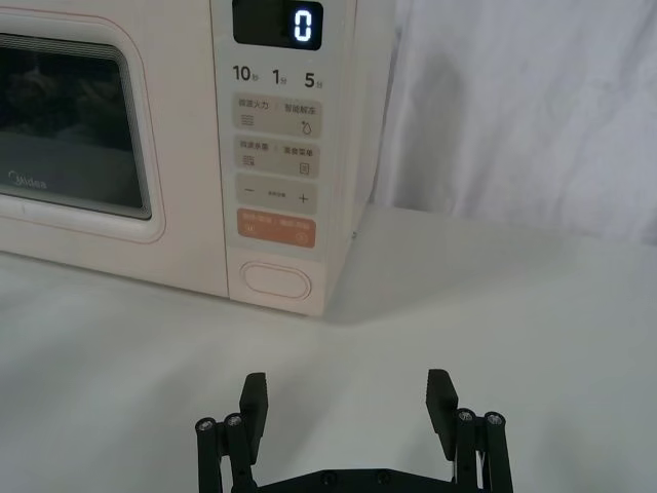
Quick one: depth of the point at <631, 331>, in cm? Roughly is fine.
36

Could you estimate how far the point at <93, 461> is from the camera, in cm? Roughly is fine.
23

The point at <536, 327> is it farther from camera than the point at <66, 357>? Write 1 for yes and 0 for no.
1

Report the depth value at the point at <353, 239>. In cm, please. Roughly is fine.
45

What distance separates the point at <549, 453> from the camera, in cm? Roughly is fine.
25

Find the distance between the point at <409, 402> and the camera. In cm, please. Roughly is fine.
28

